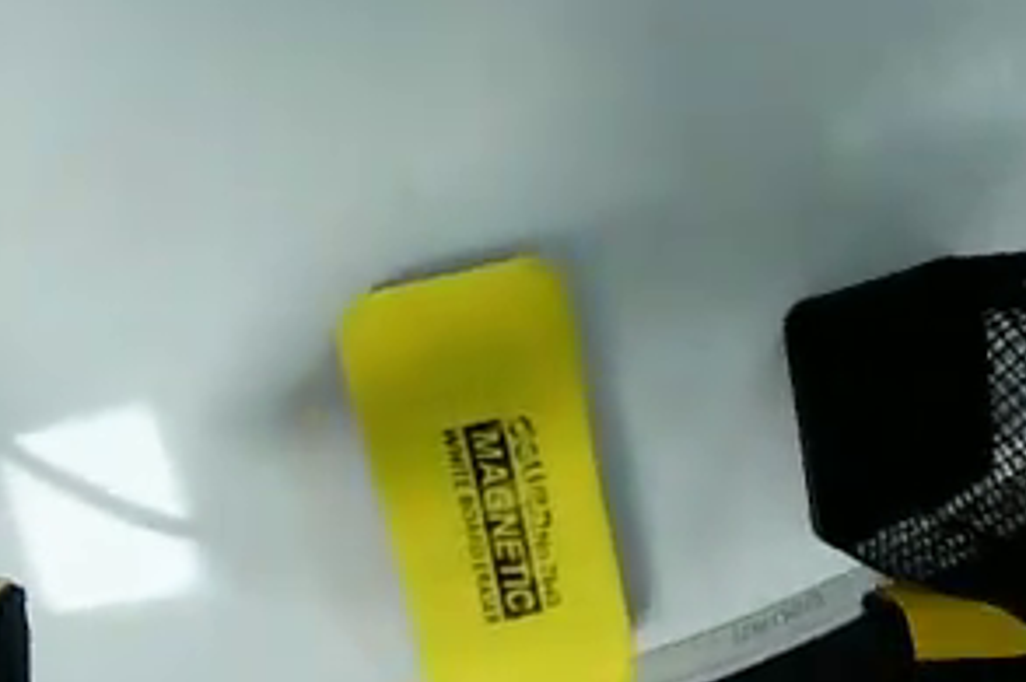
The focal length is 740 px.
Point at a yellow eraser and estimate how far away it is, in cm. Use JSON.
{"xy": [463, 361], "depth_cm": 15.3}
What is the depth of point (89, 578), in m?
0.170
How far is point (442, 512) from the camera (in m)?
0.152
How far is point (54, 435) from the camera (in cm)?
17.0
